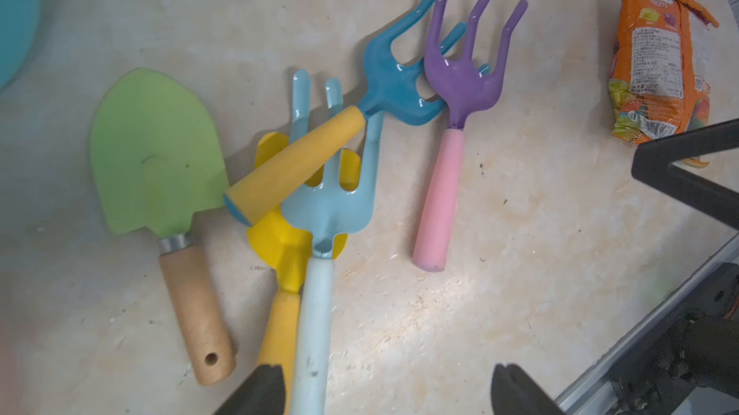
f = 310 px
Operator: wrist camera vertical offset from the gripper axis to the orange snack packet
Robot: Go 0.041 metres up.
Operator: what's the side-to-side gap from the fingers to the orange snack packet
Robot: My estimate is 0.256 metres to the right.
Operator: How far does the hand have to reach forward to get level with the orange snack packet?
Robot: Still 0.233 metres.
